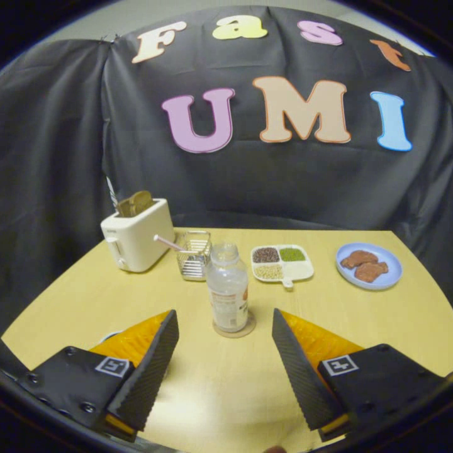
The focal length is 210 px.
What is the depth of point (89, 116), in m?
0.628
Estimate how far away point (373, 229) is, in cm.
71.0
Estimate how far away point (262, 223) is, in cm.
85.1
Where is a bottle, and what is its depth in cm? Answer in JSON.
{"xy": [228, 290], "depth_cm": 27.3}
